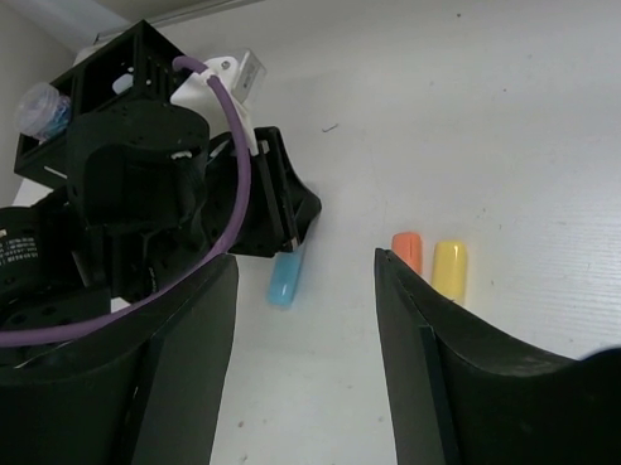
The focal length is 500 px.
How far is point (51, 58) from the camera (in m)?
0.90
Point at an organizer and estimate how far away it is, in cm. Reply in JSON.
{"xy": [106, 81], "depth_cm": 54.2}
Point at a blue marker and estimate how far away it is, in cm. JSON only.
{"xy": [284, 277], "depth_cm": 43.6}
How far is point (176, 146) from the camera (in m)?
0.25
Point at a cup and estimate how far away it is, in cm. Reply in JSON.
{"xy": [43, 107], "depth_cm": 51.4}
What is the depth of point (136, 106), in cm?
26.6
